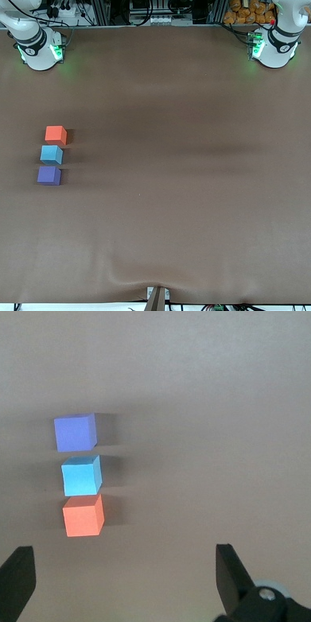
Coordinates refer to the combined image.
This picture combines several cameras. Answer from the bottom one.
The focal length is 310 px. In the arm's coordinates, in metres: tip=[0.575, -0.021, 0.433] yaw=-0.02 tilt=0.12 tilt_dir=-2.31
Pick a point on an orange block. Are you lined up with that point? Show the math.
Orange block: pixel (83, 516)
Where the gripper would land: (155, 422)
Gap right in the image ≈ -0.133 m
Gap up in the image ≈ -0.168 m
Image right, in the arm's axes = (cos(yaw), sin(yaw)) = (cos(-0.02), sin(-0.02)) = (1.000, -0.020)
Image up, in the arm's axes = (-sin(yaw), cos(yaw)) = (0.020, 1.000)
Move = gap right × image right + gap up × image up = -0.133 × (1.000, -0.020) + (-0.168) × (0.020, 1.000) = (-0.136, -0.165) m
Target = tip + move = (0.575, -0.021) + (-0.136, -0.165) = (0.439, -0.186) m
Distance to move = √((-0.136)² + (-0.165)²) = 0.214 m
Lined up (within 0.02 m)? 0.214 ≥ 0.02, so no
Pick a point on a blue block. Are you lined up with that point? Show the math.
Blue block: pixel (82, 476)
Where the gripper would land: (155, 422)
Gap right in the image ≈ -0.130 m
Gap up in the image ≈ -0.089 m
Image right, in the arm's axes = (cos(yaw), sin(yaw)) = (cos(-0.02), sin(-0.02)) = (1.000, -0.020)
Image up, in the arm's axes = (-sin(yaw), cos(yaw)) = (0.020, 1.000)
Move = gap right × image right + gap up × image up = -0.130 × (1.000, -0.020) + (-0.089) × (0.020, 1.000) = (-0.132, -0.086) m
Target = tip + move = (0.575, -0.021) + (-0.132, -0.086) = (0.443, -0.107) m
Distance to move = √((-0.132)² + (-0.086)²) = 0.158 m
Lined up (within 0.02 m)? 0.158 ≥ 0.02, so no
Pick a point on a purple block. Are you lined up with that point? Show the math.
Purple block: pixel (76, 432)
Where the gripper would land: (155, 422)
Gap right in the image ≈ -0.138 m
Gap up in the image ≈ -0.009 m
Image right, in the arm's axes = (cos(yaw), sin(yaw)) = (cos(-0.02), sin(-0.02)) = (1.000, -0.020)
Image up, in the arm's axes = (-sin(yaw), cos(yaw)) = (0.020, 1.000)
Move = gap right × image right + gap up × image up = -0.138 × (1.000, -0.020) + (-0.009) × (0.020, 1.000) = (-0.138, -0.006) m
Target = tip + move = (0.575, -0.021) + (-0.138, -0.006) = (0.437, -0.027) m
Distance to move = √((-0.138)² + (-0.006)²) = 0.138 m
Lined up (within 0.02 m)? 0.138 ≥ 0.02, so no
